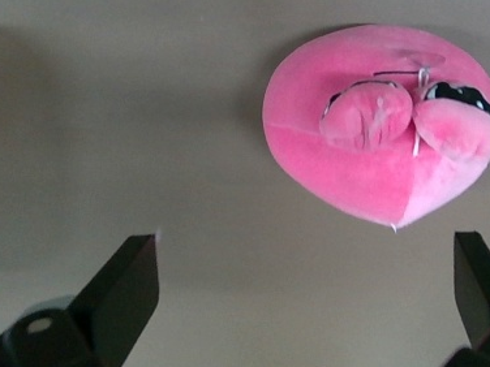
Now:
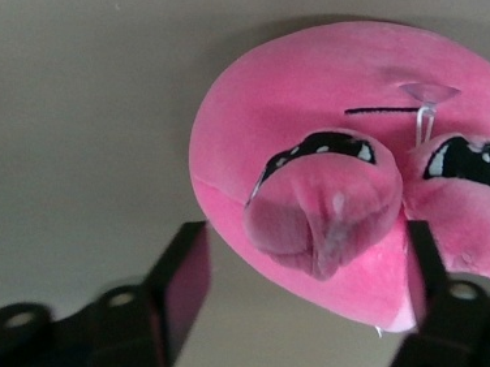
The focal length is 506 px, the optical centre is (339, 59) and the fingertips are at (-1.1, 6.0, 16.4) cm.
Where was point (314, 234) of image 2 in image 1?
[366, 121]
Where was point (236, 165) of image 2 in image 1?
[304, 109]
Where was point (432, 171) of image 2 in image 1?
[428, 96]
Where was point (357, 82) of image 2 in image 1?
[380, 57]
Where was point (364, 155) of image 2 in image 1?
[391, 85]
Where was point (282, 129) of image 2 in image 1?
[334, 84]
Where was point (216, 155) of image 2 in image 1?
[289, 105]
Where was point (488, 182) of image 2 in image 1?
[459, 100]
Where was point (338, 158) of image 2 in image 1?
[377, 84]
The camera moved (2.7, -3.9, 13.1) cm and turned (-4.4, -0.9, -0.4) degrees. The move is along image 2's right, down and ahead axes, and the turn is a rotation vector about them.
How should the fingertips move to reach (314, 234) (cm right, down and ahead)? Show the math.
Match in image 1: (366, 121)
Lens distortion: small
Corrected for the turn = (366, 121) rotated by (4.4, 0.9, 0.4) degrees = (373, 82)
Disparity in y = 82 − 234 = -152 px
Pixels from centre = 82 − 59 = 23 px
Depth = (focal length × move down − pixels from centre × move ahead) / disparity = (506 × (-3.9) − 23 × 13.1) / (-152) = (-1973.4 − 301.3) / (-152) = -2274.7 / (-152) = 15.0 cm
Right of the camera = (x − centre x) × depth / focal length = (314 − 339) × 15.0 / 506 = -0.7 cm
Down from the camera = (y − centre y) × depth / focal length = (234 − 59) × 15.0 / 506 = 5.2 cm
From the fingertips = (right, down, depth) − fingertips = (-0.7, 5.2, 15.0) − (-1.1, 6.0, 16.4) = (0.4, -0.8, -1.4) cm
Between the fingers? yes
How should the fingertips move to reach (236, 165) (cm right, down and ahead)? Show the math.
Match in image 1: (304, 109)
Lens distortion: small
Corrected for the turn = (304, 109) rotated by (4.4, 0.9, 0.4) degrees = (312, 70)
Disparity in y = 70 − 165 = -95 px
Pixels from centre = 70 − 59 = 11 px
Depth = (focal length × move down − pixels from centre × move ahead) / disparity = (506 × (-3.9) − 11 × 13.1) / (-95) = (-1973.4 − 144.1) / (-95) = -2117.5 / (-95) = 22.3 cm
Right of the camera = (x − centre x) × depth / focal length = (236 − 339) × 22.3 / 506 = -4.5 cm
Down from the camera = (y − centre y) × depth / focal length = (165 − 59) × 22.3 / 506 = 4.7 cm
From the fingertips = (right, down, depth) − fingertips = (-4.5, 4.7, 22.3) − (-1.1, 6.0, 16.4) = (-3.4, -1.3, 5.9) cm
Between the fingers? no
